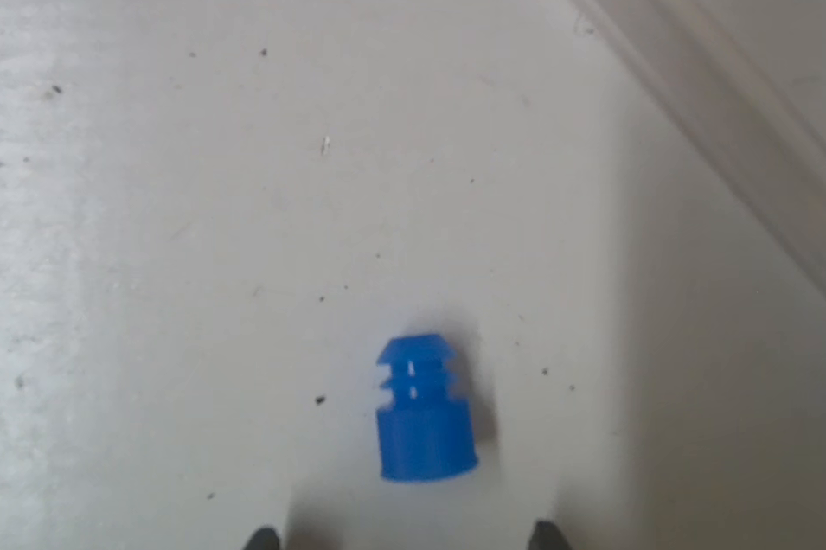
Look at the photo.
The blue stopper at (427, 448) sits 10 cm from the camera.
